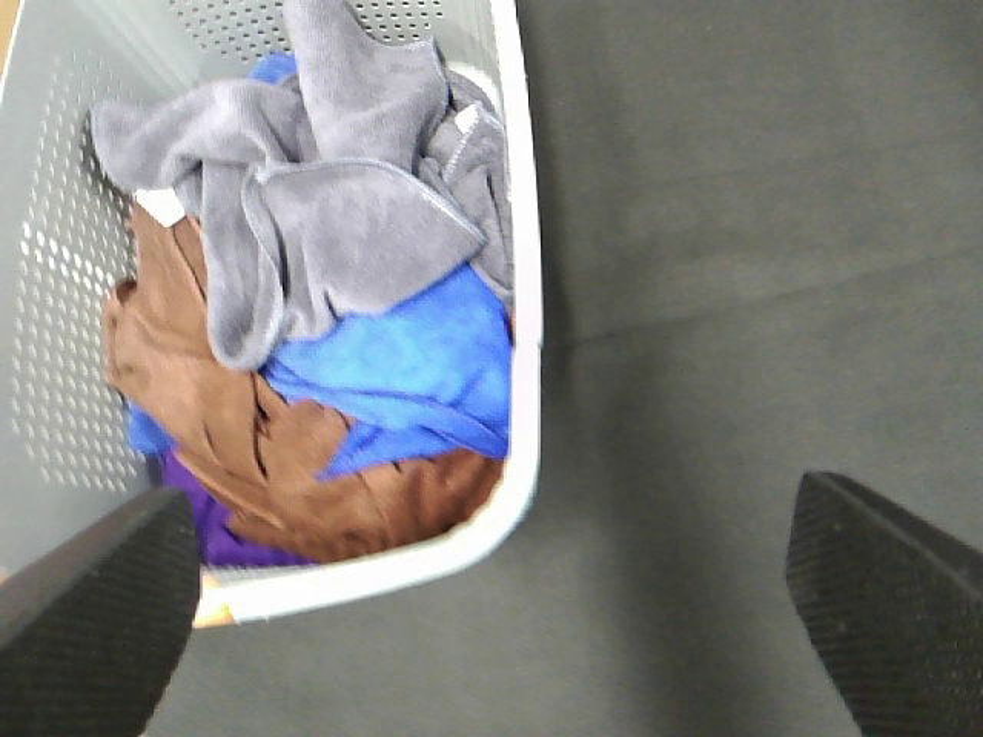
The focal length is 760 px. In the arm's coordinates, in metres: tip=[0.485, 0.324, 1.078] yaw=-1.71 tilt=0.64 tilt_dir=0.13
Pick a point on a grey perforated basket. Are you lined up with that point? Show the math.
Grey perforated basket: pixel (522, 277)
Spot straight below the gripper: (587, 534)
Gap right in the image ≈ -0.017 m
Gap up in the image ≈ 0.107 m
Image right, in the arm's axes = (cos(yaw), sin(yaw)) = (cos(-1.71), sin(-1.71)) = (-0.139, -0.990)
Image up, in the arm's axes = (-sin(yaw), cos(yaw)) = (0.990, -0.139)
Move = gap right × image right + gap up × image up = -0.017 × (-0.139, -0.990) + 0.107 × (0.990, -0.139) = (0.108, 0.002) m
Target = tip + move = (0.485, 0.324) + (0.108, 0.002) = (0.593, 0.326) m
Distance to move = √(0.108² + 0.002²) = 0.108 m
Lined up (within 0.02 m)? 0.108 ≥ 0.02, so no
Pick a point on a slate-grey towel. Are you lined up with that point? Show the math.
Slate-grey towel: pixel (346, 208)
Spot straight below the gripper: (587, 534)
Gap right in the image ≈ -0.124 m
Gap up in the image ≈ 0.174 m
Image right, in the arm's axes = (cos(yaw), sin(yaw)) = (cos(-1.71), sin(-1.71)) = (-0.139, -0.990)
Image up, in the arm's axes = (-sin(yaw), cos(yaw)) = (0.990, -0.139)
Move = gap right × image right + gap up × image up = -0.124 × (-0.139, -0.990) + 0.174 × (0.990, -0.139) = (0.189, 0.099) m
Target = tip + move = (0.485, 0.324) + (0.189, 0.099) = (0.674, 0.423) m
Distance to move = √(0.189² + 0.099²) = 0.213 m
Lined up (within 0.02 m)? 0.213 ≥ 0.02, so no
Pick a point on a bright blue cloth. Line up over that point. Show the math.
Bright blue cloth: pixel (407, 376)
Spot straight below the gripper: (587, 534)
Gap right in the image ≈ -0.093 m
Gap up in the image ≈ 0.083 m
Image right, in the arm's axes = (cos(yaw), sin(yaw)) = (cos(-1.71), sin(-1.71)) = (-0.139, -0.990)
Image up, in the arm's axes = (-sin(yaw), cos(yaw)) = (0.990, -0.139)
Move = gap right × image right + gap up × image up = -0.093 × (-0.139, -0.990) + 0.083 × (0.990, -0.139) = (0.095, 0.081) m
Target = tip + move = (0.485, 0.324) + (0.095, 0.081) = (0.580, 0.405) m
Distance to move = √(0.095² + 0.081²) = 0.125 m
Already lined up (within 0.02 m)? 0.125 ≥ 0.02, so no
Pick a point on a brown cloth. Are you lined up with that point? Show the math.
Brown cloth: pixel (232, 416)
Spot straight below the gripper: (587, 534)
Gap right in the image ≈ -0.199 m
Gap up in the image ≈ 0.064 m
Image right, in the arm's axes = (cos(yaw), sin(yaw)) = (cos(-1.71), sin(-1.71)) = (-0.139, -0.990)
Image up, in the arm's axes = (-sin(yaw), cos(yaw)) = (0.990, -0.139)
Move = gap right × image right + gap up × image up = -0.199 × (-0.139, -0.990) + 0.064 × (0.990, -0.139) = (0.091, 0.188) m
Target = tip + move = (0.485, 0.324) + (0.091, 0.188) = (0.576, 0.512) m
Distance to move = √(0.091² + 0.188²) = 0.209 m
Lined up (within 0.02 m)? 0.209 ≥ 0.02, so no
